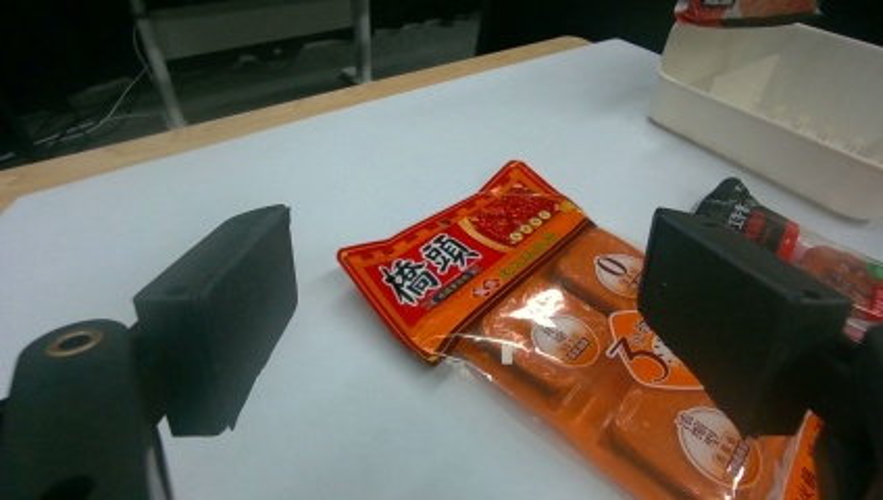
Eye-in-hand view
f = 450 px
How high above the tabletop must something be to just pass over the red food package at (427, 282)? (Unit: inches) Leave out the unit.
0.8
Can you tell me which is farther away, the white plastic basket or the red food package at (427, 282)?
white plastic basket
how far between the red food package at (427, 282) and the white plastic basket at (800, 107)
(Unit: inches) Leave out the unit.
18.0
